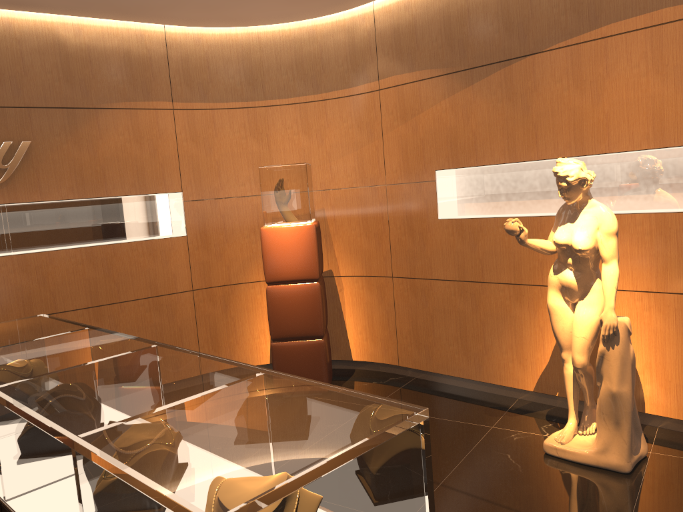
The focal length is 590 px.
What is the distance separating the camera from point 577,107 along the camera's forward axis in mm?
4015

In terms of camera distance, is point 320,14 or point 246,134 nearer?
point 320,14

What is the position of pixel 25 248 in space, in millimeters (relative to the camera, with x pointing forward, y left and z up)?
(4724, 2522, 61)

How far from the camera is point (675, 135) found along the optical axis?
3.63 m

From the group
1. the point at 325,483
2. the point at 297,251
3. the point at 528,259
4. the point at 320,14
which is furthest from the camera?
the point at 320,14

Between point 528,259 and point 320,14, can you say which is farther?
point 320,14

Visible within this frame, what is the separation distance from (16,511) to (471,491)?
7.85 ft

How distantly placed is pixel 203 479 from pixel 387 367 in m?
4.59

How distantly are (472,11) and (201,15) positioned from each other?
2.24m

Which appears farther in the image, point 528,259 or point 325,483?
point 528,259

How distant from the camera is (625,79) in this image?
12.4 ft

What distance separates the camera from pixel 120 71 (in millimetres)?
5074

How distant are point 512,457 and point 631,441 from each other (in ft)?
2.30

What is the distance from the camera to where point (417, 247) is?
513 centimetres

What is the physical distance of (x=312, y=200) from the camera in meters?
5.14

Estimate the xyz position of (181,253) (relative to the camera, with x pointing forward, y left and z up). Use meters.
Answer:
(5.45, 1.47, 0.03)

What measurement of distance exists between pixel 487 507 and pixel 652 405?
1.54 meters

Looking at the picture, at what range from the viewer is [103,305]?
5.08 m

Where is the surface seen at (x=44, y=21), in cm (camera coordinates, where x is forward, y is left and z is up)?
(472, 237, 187)

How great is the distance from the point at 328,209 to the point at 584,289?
270 cm

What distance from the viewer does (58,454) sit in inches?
57.0

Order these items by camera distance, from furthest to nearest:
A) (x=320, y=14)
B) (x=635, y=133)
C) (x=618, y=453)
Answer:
1. (x=320, y=14)
2. (x=635, y=133)
3. (x=618, y=453)

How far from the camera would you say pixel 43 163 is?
476 cm
